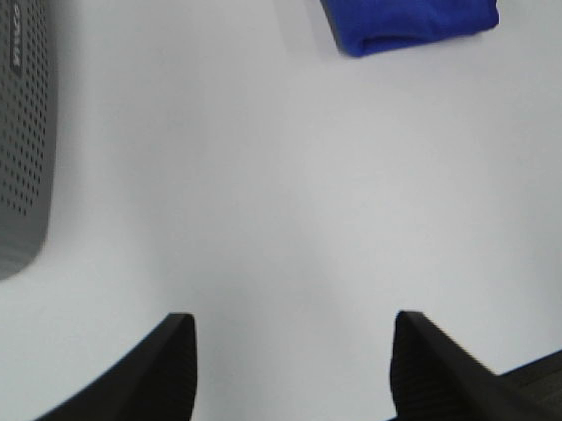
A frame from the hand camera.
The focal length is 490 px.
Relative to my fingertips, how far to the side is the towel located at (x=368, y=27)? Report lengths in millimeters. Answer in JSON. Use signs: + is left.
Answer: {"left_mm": -73}
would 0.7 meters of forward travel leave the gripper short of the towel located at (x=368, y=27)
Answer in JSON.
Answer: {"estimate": false}
